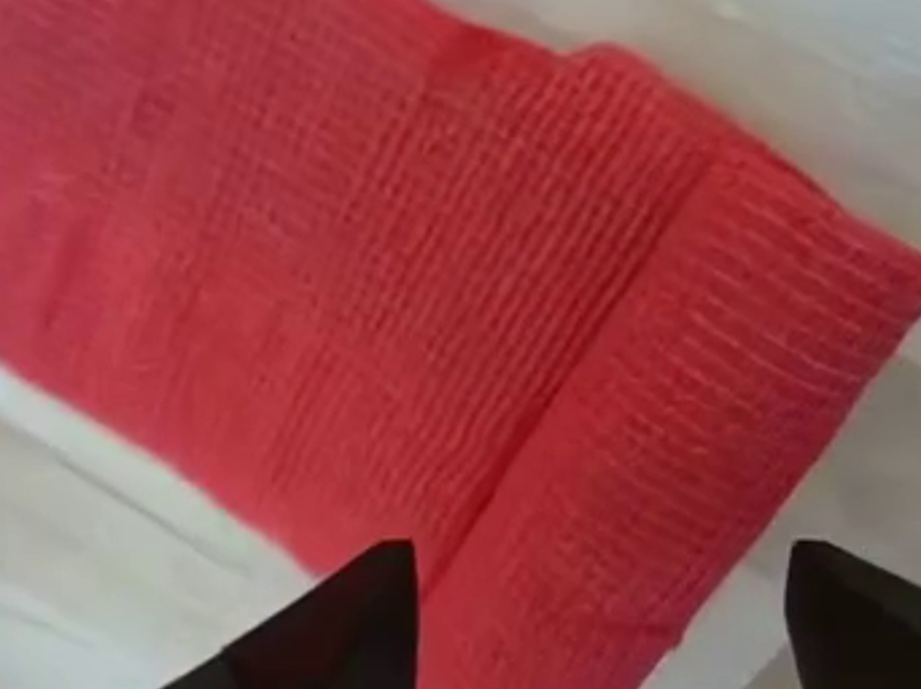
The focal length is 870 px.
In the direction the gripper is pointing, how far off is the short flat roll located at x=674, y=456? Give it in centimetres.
0.8 cm.
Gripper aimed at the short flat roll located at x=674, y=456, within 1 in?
Yep.
